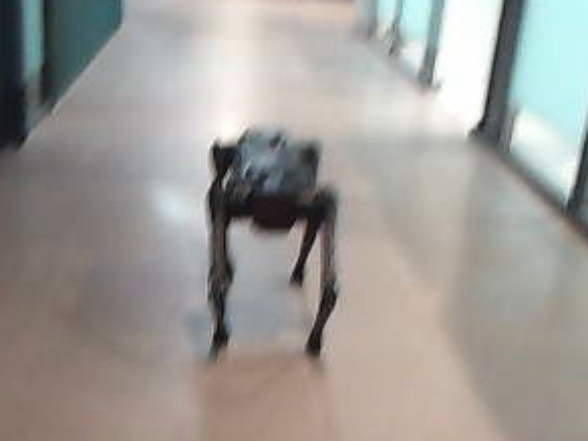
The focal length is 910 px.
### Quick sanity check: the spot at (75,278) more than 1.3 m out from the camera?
yes

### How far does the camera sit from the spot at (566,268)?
3.10 m

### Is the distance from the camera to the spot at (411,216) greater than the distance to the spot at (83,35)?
no

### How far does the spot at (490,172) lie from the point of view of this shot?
4.17 m

